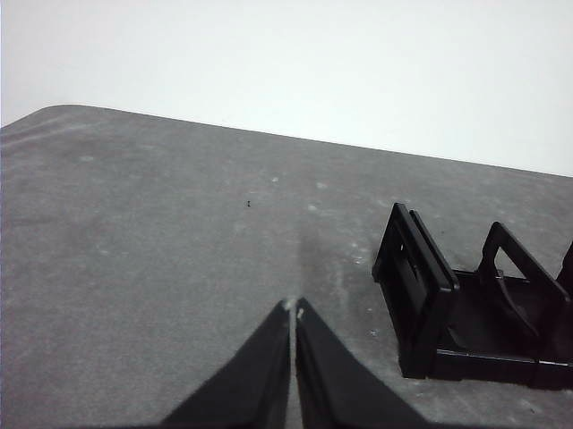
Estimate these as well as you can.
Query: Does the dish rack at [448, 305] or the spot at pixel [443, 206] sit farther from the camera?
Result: The spot at pixel [443, 206]
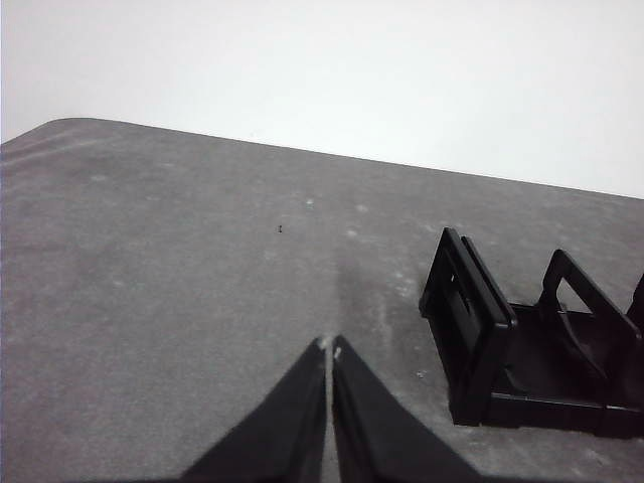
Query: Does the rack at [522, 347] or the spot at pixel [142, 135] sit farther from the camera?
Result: The spot at pixel [142, 135]
